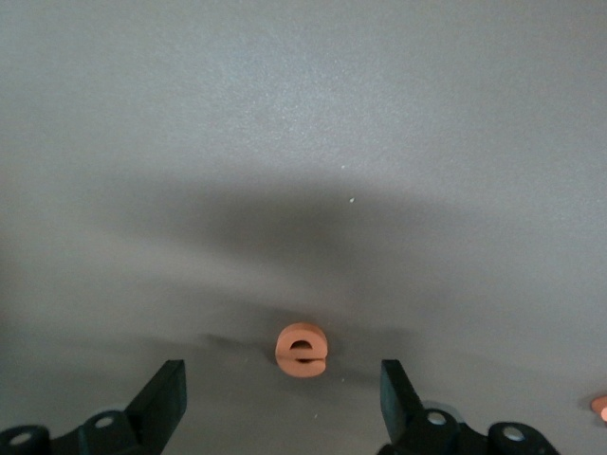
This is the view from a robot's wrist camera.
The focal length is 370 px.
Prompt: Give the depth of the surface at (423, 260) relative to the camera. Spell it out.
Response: eighteen centimetres

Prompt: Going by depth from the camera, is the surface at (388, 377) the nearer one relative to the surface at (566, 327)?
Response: yes

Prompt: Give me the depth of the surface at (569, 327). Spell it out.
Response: eighteen centimetres

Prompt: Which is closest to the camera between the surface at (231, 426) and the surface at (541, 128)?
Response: the surface at (541, 128)

